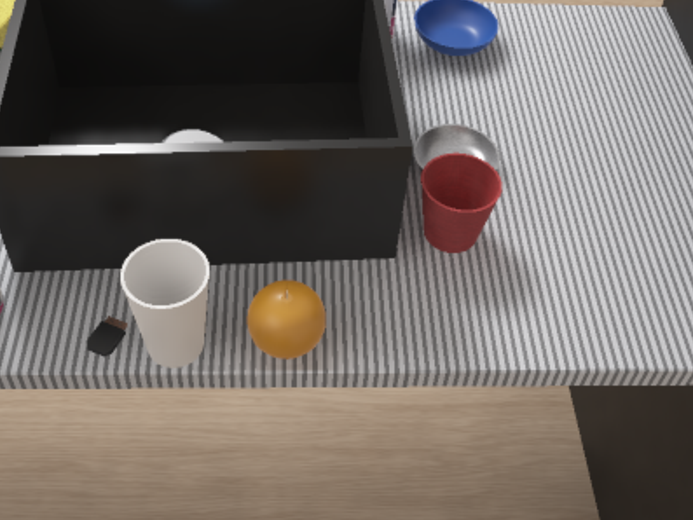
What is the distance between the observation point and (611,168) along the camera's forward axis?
1.088 metres

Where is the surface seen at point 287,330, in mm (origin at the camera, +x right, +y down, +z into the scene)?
(-55, 65, 847)

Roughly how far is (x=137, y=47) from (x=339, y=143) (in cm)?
37.2

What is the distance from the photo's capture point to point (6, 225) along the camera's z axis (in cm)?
88.5

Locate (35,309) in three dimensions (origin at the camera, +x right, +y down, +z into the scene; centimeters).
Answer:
(-31.2, 4.9, 91.6)

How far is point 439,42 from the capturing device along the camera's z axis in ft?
3.825

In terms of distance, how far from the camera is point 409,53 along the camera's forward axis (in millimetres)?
1204

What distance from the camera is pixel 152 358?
88.4cm

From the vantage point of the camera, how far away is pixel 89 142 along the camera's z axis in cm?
106.1

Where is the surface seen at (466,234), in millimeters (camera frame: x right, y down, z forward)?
(128, -27, 960)

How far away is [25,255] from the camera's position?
0.923m

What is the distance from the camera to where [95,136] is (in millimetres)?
1067

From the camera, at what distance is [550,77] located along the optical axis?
3.899ft
